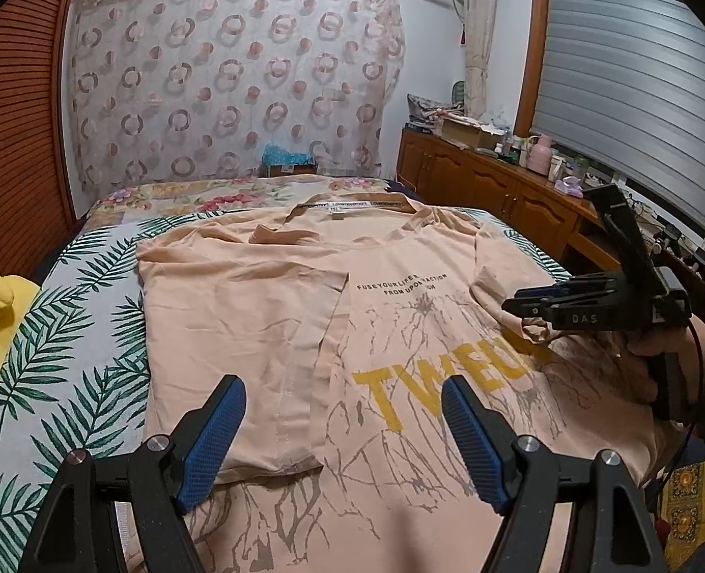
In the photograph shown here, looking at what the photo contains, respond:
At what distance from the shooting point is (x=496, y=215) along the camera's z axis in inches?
61.19

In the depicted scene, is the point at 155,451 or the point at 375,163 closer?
the point at 155,451

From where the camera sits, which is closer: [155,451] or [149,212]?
[155,451]

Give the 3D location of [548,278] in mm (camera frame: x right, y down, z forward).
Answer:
(253, -13, 349)

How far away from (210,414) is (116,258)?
30.1 centimetres

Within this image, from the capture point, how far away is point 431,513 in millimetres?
128

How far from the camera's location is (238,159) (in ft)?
6.121

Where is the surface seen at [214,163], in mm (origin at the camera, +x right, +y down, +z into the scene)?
(-895, -817, 1805)

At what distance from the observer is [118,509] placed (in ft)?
0.316

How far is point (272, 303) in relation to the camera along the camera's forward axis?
9.73 inches

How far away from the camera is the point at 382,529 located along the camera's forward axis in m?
0.119

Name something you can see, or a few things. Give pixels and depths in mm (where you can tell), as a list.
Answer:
- leaf-print bedcover (71, 340)
- peach T-shirt (250, 316): 230 mm
- wooden sideboard (504, 197): 1490 mm

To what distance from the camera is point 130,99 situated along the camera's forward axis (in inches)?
51.99

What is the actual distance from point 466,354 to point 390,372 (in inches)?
2.60

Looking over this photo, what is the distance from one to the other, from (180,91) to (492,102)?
210.4 centimetres

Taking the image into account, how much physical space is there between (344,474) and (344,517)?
0.025 m

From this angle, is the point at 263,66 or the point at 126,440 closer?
the point at 126,440

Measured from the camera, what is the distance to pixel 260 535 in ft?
0.357
